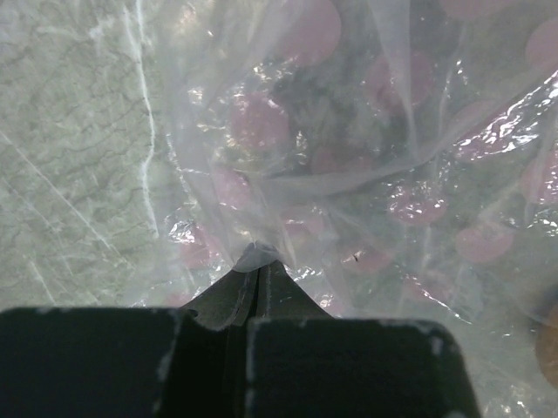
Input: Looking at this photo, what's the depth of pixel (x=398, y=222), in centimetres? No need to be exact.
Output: Somewhere near 17 centimetres.
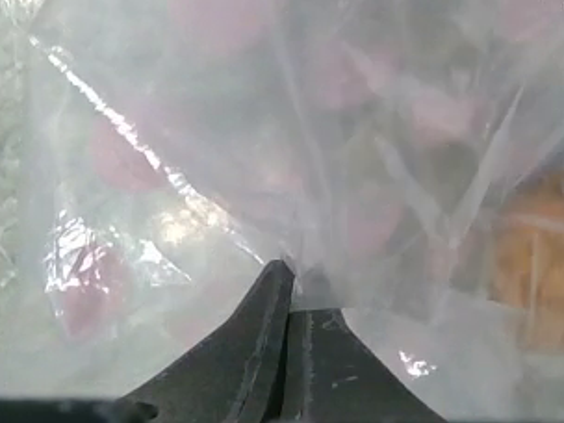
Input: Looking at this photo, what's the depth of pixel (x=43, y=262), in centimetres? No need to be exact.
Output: Somewhere near 30 centimetres.
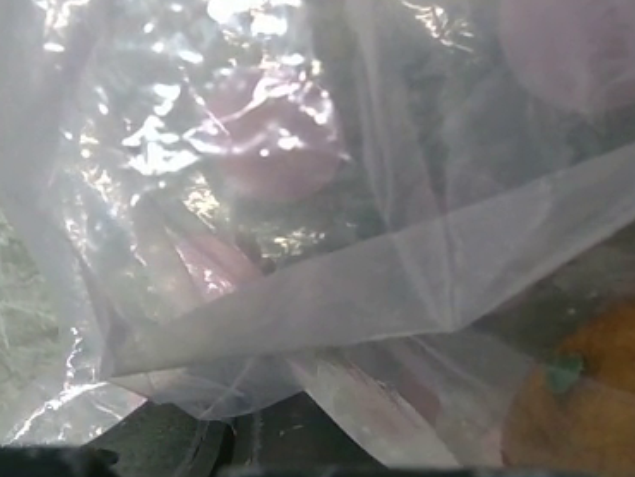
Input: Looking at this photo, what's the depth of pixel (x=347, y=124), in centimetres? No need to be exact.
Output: Somewhere near 12 centimetres.
